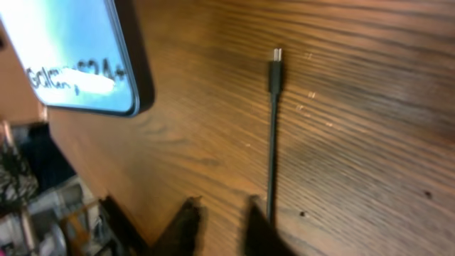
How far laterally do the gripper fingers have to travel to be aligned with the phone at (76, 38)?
Left by 4.4 cm
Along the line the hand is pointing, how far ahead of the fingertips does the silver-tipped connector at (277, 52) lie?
8.1 cm
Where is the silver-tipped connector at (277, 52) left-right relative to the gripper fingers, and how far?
Right by 3.3 cm
